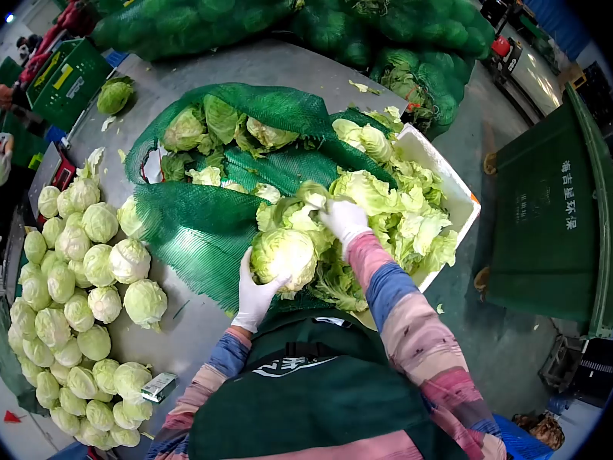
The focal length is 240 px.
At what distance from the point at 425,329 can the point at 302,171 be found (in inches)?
18.93

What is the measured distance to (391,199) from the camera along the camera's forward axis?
1.847 feet

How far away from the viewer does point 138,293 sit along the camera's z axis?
455 mm

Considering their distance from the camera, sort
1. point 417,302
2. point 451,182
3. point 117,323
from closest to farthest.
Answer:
point 417,302, point 117,323, point 451,182

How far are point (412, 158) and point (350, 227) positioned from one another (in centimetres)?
61.2

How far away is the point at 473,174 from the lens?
1495 millimetres

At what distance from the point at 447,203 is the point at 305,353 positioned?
2.882ft

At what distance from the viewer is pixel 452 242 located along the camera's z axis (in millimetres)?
708

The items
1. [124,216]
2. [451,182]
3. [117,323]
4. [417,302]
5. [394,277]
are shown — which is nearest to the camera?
[417,302]

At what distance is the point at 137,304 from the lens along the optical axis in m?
0.437

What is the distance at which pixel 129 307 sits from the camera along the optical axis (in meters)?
0.438

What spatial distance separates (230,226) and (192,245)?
0.337 ft

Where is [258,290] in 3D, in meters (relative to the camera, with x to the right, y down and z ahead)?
(-0.090, 0.114, 0.428)

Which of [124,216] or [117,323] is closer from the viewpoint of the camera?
[124,216]

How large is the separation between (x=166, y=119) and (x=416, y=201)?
2.411ft

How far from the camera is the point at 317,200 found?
1.765ft

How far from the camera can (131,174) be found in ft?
1.612

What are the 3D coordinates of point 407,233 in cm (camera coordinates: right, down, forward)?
(26.2, 0.8, 57.0)

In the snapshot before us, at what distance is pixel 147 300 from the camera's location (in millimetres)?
458

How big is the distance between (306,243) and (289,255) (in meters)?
0.050

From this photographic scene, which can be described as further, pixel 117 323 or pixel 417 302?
pixel 117 323

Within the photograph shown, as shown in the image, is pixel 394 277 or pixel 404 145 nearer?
pixel 394 277

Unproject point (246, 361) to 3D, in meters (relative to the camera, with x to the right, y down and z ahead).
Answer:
(-0.106, 0.237, 0.364)
